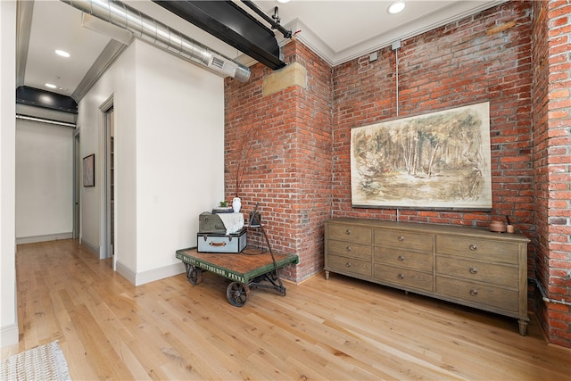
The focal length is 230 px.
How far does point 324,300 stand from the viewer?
8.72ft

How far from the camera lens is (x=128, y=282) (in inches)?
123

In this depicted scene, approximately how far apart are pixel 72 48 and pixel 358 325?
547cm

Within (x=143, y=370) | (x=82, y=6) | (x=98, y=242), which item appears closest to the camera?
(x=143, y=370)

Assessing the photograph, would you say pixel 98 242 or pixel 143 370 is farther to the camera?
pixel 98 242

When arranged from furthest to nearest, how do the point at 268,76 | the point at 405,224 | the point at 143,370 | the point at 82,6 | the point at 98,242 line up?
1. the point at 98,242
2. the point at 268,76
3. the point at 405,224
4. the point at 82,6
5. the point at 143,370

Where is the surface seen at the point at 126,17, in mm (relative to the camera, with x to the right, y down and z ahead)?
(-1543, -1677, 2256)

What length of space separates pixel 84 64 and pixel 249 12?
11.1ft

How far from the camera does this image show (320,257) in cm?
356

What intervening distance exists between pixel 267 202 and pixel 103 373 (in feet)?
7.75

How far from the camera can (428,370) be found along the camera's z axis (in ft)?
5.30

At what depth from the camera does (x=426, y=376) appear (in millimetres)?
1562

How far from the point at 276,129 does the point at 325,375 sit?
278 centimetres

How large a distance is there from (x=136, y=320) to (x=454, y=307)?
3234 millimetres

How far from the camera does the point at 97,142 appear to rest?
436 cm

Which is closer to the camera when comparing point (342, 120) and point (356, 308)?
point (356, 308)

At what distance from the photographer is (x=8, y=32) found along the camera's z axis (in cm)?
193

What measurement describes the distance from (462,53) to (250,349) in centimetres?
381

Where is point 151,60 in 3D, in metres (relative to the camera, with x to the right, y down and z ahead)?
(-1.85, -1.80, 3.22)

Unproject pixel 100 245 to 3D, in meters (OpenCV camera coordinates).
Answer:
(-3.34, 1.00, 4.21)

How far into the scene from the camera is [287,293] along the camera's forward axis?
2838 millimetres

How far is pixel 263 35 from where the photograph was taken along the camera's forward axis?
2.92 metres

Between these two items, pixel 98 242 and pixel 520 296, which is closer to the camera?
pixel 520 296
